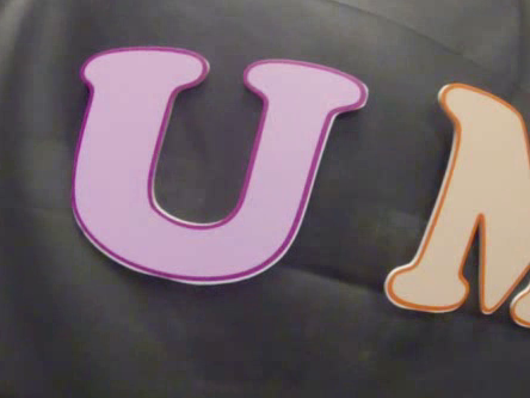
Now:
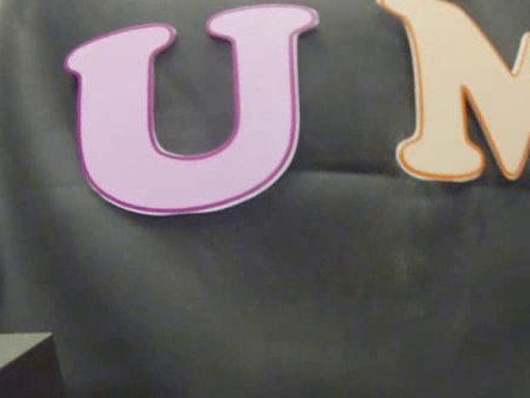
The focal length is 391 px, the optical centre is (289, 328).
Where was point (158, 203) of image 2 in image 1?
[138, 259]
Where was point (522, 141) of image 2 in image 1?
[512, 278]
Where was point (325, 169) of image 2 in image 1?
[312, 271]
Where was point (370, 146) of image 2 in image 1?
[365, 259]
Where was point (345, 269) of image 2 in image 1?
[301, 364]
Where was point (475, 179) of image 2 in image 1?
[451, 311]
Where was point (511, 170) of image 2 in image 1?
[489, 306]
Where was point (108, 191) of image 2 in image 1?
[91, 230]
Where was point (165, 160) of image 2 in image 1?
[156, 217]
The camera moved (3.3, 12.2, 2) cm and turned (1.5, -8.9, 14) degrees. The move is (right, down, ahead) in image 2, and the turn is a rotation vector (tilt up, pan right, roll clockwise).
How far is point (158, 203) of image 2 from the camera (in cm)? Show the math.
Same point in image 1: (138, 259)
Lens distortion: too large to triangulate
Depth by eye ≈ 40.0 cm
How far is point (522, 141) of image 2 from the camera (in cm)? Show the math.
Same point in image 1: (512, 278)
Lens distortion: too large to triangulate
Depth by eye ≈ 36.3 cm
